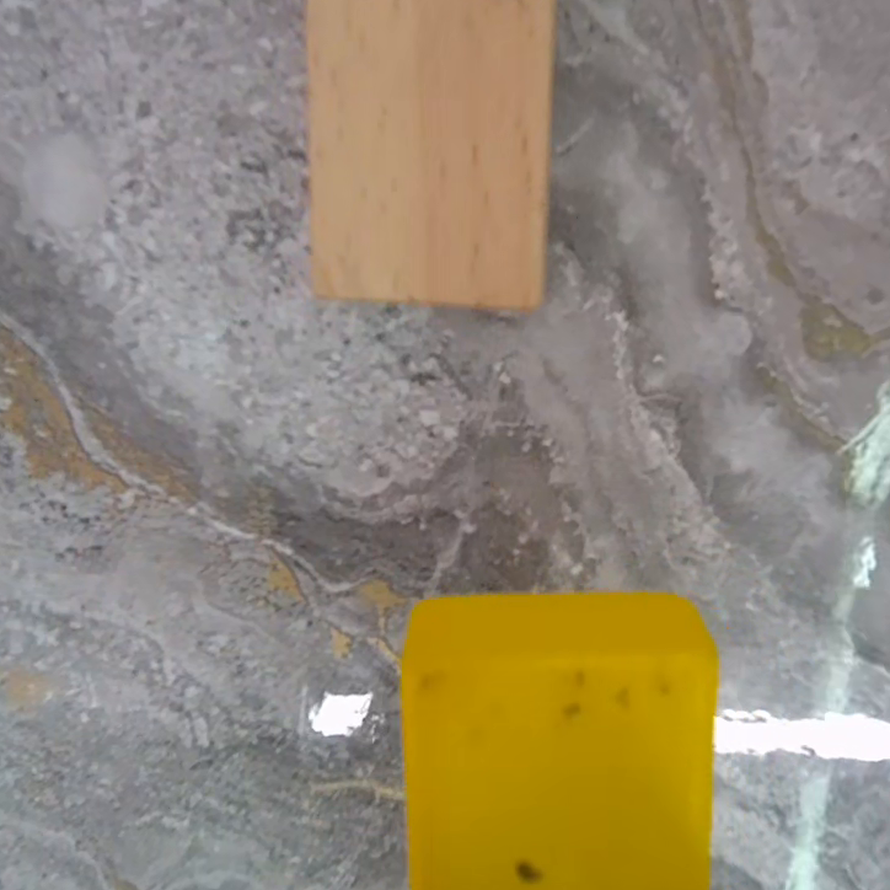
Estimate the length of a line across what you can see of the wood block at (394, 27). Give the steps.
Actual span ≈ 2.9 cm
Opposite edges: (305, 27), (555, 27)
Apparent span = 555 − 305 = 250 px
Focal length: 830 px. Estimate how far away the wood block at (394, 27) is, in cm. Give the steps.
Distance = focal length × actual span ÷ apparent span = 830 × 2.9 ÷ 250 = 9.6 cm
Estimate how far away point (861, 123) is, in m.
0.113
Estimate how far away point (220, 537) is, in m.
0.127
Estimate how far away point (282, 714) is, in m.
0.134
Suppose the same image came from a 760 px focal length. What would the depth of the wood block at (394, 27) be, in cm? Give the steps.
Distance = focal length × actual span ÷ apparent span = 760 × 2.9 ÷ 250 = 8.8 cm
